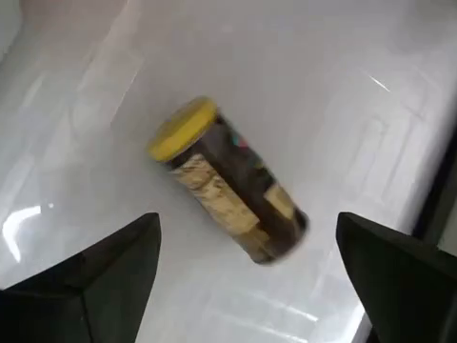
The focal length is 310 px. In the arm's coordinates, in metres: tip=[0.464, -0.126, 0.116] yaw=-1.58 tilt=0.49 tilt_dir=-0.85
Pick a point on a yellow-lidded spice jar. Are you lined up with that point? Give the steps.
Yellow-lidded spice jar: at (208, 156)
Where the gripper would land: (174, 193)
Gap right in the image ≈ 0.004 m
Gap up in the image ≈ 0.025 m
Image right, in the arm's axes = (cos(yaw), sin(yaw)) = (cos(-1.58), sin(-1.58)) = (-0.009, -1.000)
Image up, in the arm's axes = (-sin(yaw), cos(yaw)) = (1.000, -0.009)
Move = gap right × image right + gap up × image up = 0.004 × (-0.009, -1.000) + 0.025 × (1.000, -0.009) = (0.025, -0.004) m
New position = tip + move = (0.464, -0.126) + (0.025, -0.004) = (0.489, -0.130) m
Distance to move = √(0.025² + (-0.004)²) = 0.025 m
Lined up (within 0.02 m)? 0.025 ≥ 0.02, so no
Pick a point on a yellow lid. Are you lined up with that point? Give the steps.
Yellow lid: at (190, 120)
Where the gripper would land: (174, 193)
Gap right in the image ≈ -0.004 m
Gap up in the image ≈ 0.044 m
Image right, in the arm's axes = (cos(yaw), sin(yaw)) = (cos(-1.58), sin(-1.58)) = (-0.009, -1.000)
Image up, in the arm's axes = (-sin(yaw), cos(yaw)) = (1.000, -0.009)
Move = gap right × image right + gap up × image up = -0.004 × (-0.009, -1.000) + 0.044 × (1.000, -0.009) = (0.044, 0.004) m
New position = tip + move = (0.464, -0.126) + (0.044, 0.004) = (0.508, -0.122) m
Distance to move = √(0.044² + 0.004²) = 0.044 m
Lined up (within 0.02 m)? 0.044 ≥ 0.02, so no
